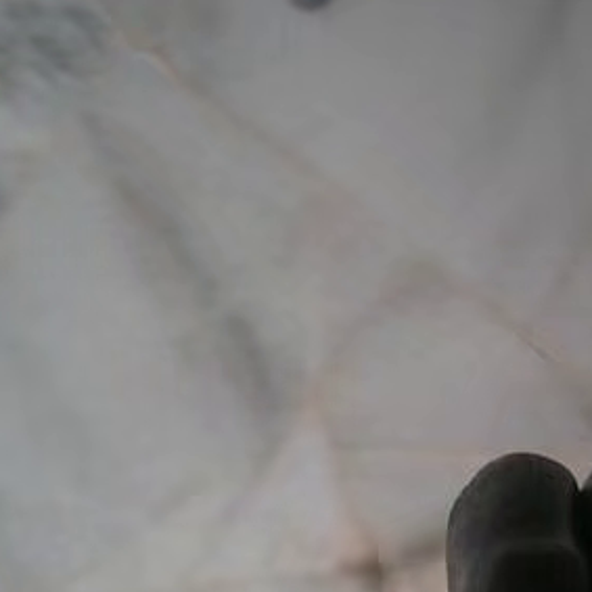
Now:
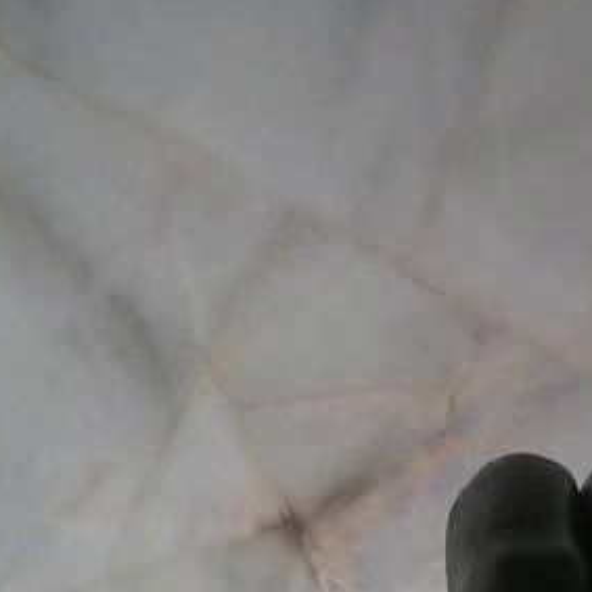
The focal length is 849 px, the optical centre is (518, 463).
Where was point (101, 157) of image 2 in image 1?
[242, 180]
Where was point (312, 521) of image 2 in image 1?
[394, 570]
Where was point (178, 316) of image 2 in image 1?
[294, 348]
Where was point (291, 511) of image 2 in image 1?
[375, 556]
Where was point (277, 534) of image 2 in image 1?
[357, 576]
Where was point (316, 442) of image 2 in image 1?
[411, 493]
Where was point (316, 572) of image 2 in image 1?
out of view
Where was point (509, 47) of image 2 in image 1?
out of view
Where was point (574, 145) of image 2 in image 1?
out of view
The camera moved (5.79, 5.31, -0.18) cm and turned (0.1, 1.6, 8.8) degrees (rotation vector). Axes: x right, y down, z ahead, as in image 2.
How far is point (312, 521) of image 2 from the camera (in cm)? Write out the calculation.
Match in image 1: (394, 570)
Lens distortion: small
Without the rotation = (394, 570) rotated by (-0.1, -1.6, -8.8) degrees = (388, 592)
Disparity in x = 388 − 312 = 76 px
Pixels from centre = 388 − 518 = -130 px
Depth = (focal length × move right − pixels from centre × move ahead) ÷ disparity = (849 × 5.79 − (-130) × (-0.18)) ÷ 76 = (4915.71 − 23.4) ÷ 76 = 4892.31 ÷ 76 = 64.4 cm
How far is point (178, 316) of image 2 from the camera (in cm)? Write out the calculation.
Match in image 1: (294, 348)
Lens distortion: small
Without the rotation = (294, 348) rotated by (-0.1, -1.6, -8.8) degrees = (254, 386)
Disparity in x = 254 − 178 = 76 px
Pixels from centre = 254 − 518 = -264 px
Depth = (focal length × move right − pixels from centre × move ahead) ÷ disparity = (849 × 5.79 − (-264) × (-0.18)) ÷ 76 = (4915.71 − 47.52) ÷ 76 = 4868.19 ÷ 76 = 64.1 cm
